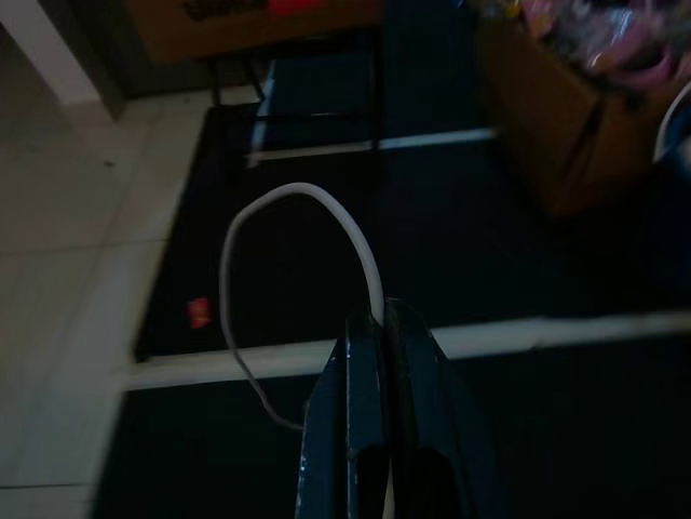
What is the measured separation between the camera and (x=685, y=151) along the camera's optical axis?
723 mm

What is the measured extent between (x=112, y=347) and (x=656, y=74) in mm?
1159

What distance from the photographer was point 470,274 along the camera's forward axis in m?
0.91

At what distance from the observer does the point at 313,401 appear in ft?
0.25

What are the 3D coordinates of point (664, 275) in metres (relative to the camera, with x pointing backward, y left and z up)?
(-0.818, -0.601, -0.040)

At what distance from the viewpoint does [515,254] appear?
0.92 m

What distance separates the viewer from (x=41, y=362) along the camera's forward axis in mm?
943

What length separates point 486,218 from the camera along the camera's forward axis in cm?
98.9

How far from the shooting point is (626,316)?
818mm

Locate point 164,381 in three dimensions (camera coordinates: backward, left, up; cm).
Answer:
(-86.0, 35.2, -24.9)

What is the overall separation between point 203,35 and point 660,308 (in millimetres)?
1004

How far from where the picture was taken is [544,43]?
85.0 centimetres

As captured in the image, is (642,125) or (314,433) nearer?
(314,433)

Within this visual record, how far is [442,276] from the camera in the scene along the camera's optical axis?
0.91 metres

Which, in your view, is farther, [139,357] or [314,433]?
[139,357]

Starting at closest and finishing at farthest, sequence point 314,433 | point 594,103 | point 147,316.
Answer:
1. point 314,433
2. point 594,103
3. point 147,316

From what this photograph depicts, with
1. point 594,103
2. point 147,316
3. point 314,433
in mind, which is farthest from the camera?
point 147,316

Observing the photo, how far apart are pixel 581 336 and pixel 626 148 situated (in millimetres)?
348

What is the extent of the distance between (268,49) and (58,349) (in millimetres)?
780

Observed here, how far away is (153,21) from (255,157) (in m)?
0.50

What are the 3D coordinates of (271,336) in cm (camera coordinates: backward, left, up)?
(-87.8, 14.5, -16.5)

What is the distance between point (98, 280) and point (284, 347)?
535 mm
